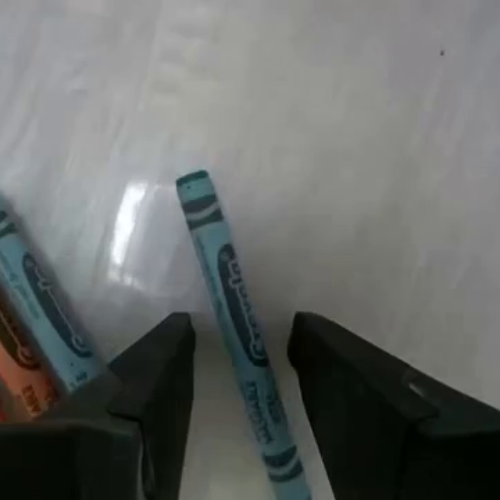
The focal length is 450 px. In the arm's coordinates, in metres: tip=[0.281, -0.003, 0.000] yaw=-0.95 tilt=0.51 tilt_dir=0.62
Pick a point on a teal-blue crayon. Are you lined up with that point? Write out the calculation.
Teal-blue crayon: at (227, 279)
Where the gripper would land: (244, 332)
Offset right in the picture ≈ -0.005 m
Offset up in the picture ≈ 0.012 m
Picture right, in the arm's axes = (cos(yaw), sin(yaw)) = (cos(-0.95), sin(-0.95)) = (0.582, -0.813)
Picture up, in the arm's axes = (-sin(yaw), cos(yaw)) = (0.813, 0.582)
Move = offset right * picture right + offset up * picture up = -0.005 * (0.582, -0.813) + 0.012 * (0.813, 0.582) = (0.007, 0.011) m
New position = tip + move = (0.281, -0.003) + (0.007, 0.011) = (0.288, 0.008) m
Distance to move = sqrt(0.007^2 + 0.011^2) = 0.013 m
Lined up (within 0.02 m)? 0.013 < 0.02, so yes
